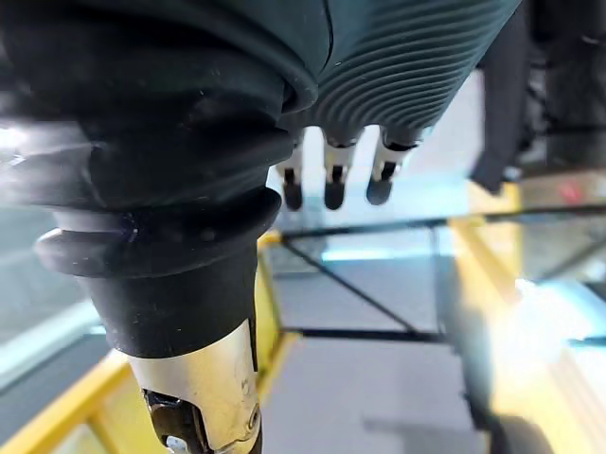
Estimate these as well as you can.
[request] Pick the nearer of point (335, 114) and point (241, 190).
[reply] Point (241, 190) sits closer.
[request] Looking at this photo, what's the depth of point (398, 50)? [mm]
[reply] It's 66 mm away.
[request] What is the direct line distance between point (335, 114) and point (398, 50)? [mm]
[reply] My estimate is 29 mm.
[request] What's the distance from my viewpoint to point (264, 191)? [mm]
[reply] Roughly 71 mm.
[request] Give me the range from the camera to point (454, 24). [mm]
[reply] Its depth is about 61 mm.
